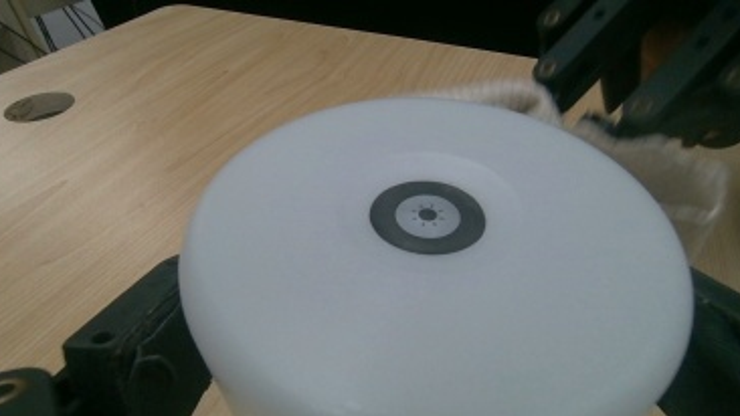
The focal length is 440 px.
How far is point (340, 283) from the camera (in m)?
0.06
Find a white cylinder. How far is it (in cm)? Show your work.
Location: (433, 303)
Edges: (180, 291), (692, 291)
Size in pixels = 692 - 180 = 512 px
Real size ≈ 7.0 cm
Depth = focal length · real size / size in pixels = 440 · 7.0 / 512 = 6.0 cm
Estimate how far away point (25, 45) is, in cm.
125.7
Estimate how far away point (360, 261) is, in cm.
6.1
